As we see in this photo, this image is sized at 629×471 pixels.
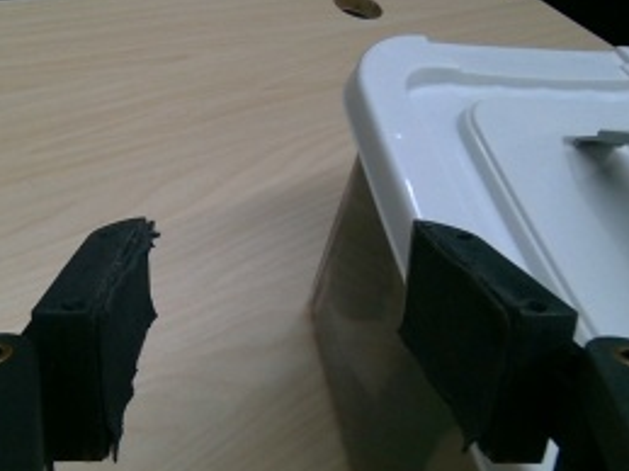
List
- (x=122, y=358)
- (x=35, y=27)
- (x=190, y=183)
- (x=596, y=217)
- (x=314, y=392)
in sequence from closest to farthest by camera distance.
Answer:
(x=122, y=358) < (x=596, y=217) < (x=314, y=392) < (x=190, y=183) < (x=35, y=27)

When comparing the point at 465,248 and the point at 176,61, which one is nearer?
the point at 465,248

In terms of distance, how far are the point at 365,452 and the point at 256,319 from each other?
0.08m

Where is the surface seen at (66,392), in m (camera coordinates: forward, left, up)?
(0.069, 0.035, -0.022)

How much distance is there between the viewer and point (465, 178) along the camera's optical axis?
0.579ft

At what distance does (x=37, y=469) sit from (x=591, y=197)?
181mm

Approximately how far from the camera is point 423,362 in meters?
0.10

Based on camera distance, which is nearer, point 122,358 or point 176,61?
point 122,358

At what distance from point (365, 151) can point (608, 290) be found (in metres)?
0.08

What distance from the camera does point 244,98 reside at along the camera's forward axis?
0.39m

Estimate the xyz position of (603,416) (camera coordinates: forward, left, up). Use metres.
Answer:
(0.067, -0.034, -0.021)

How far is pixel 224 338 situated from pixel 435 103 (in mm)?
146

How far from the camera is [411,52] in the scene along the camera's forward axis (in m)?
0.21

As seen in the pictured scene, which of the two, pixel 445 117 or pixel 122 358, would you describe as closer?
pixel 122 358

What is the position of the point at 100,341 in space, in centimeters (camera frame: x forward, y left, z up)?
(6.9, 2.9, -1.5)

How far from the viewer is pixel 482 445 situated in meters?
0.08

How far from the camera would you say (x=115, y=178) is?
303mm

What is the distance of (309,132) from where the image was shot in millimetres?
382

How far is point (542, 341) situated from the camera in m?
0.08

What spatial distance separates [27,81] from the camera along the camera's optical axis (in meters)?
0.34

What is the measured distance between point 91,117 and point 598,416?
334mm

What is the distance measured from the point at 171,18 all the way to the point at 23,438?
0.44 metres

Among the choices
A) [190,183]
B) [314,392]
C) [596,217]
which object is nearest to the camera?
[596,217]
